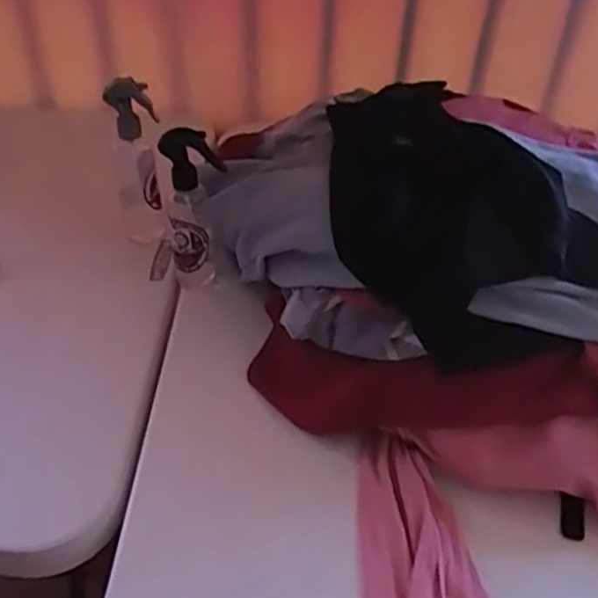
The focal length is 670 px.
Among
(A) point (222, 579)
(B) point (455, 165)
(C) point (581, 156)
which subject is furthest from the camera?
(C) point (581, 156)

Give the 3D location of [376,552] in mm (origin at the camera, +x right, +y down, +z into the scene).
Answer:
(62, 202, 543)

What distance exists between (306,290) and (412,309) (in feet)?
0.36

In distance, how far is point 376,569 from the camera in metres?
0.53

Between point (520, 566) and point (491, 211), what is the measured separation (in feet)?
0.96

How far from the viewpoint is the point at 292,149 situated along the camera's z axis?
71.0 centimetres

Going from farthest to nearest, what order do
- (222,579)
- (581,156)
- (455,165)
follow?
1. (581,156)
2. (455,165)
3. (222,579)

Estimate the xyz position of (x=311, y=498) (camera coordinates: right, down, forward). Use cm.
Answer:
(1.1, 17.2, 58.5)

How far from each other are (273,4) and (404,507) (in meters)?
0.90

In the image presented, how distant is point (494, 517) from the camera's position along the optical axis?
1.926ft

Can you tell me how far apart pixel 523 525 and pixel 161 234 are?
520mm

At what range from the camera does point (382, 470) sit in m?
0.60

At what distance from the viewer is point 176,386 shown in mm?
686

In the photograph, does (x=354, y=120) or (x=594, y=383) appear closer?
(x=594, y=383)

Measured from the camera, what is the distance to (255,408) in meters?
0.67

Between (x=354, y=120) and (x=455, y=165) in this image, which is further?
(x=354, y=120)

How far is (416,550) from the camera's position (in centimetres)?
54.5

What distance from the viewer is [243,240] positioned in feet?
2.35

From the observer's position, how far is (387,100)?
69.9 centimetres

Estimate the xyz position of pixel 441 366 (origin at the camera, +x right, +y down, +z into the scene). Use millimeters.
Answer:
(123, 58, 589)

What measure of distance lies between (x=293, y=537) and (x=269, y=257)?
0.887 feet

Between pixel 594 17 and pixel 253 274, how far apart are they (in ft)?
2.18
